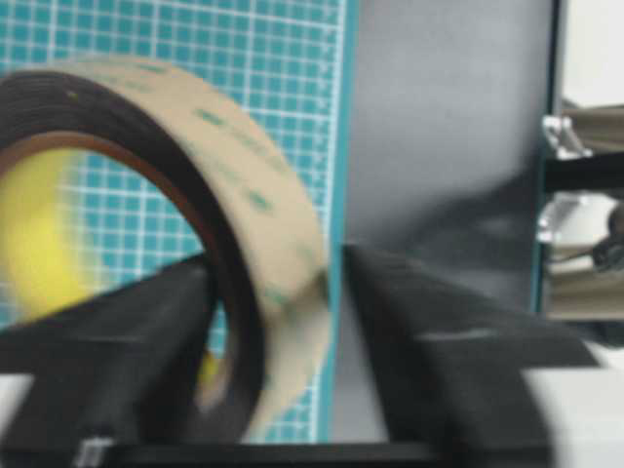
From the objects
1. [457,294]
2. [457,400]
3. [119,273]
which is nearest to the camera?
[457,400]

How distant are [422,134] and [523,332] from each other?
28.7 centimetres

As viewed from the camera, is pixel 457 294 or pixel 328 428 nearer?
pixel 457 294

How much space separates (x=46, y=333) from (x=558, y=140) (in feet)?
1.143

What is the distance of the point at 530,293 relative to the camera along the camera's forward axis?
0.370 metres

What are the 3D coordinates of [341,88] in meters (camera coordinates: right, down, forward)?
(0.023, -0.078, 0.340)

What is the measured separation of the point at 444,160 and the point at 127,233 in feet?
0.592

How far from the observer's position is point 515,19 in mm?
362

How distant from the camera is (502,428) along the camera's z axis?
6.1cm

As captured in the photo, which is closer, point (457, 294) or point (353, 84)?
point (457, 294)

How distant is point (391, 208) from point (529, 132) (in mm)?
97

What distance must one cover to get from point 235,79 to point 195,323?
236mm

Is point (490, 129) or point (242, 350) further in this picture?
point (490, 129)

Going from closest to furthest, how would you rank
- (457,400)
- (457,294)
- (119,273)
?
(457,400), (457,294), (119,273)

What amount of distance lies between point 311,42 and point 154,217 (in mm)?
127

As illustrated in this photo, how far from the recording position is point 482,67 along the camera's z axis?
1.177 feet

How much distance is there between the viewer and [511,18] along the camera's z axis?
361mm

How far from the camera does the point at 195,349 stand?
11.6 centimetres

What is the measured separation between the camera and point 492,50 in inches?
14.17

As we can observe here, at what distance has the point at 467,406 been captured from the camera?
66 millimetres

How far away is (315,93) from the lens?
0.337 m

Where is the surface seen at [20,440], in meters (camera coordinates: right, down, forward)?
(-0.030, 0.023, 0.067)

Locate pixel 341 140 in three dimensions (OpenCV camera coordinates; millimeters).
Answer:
(23, -49, 339)
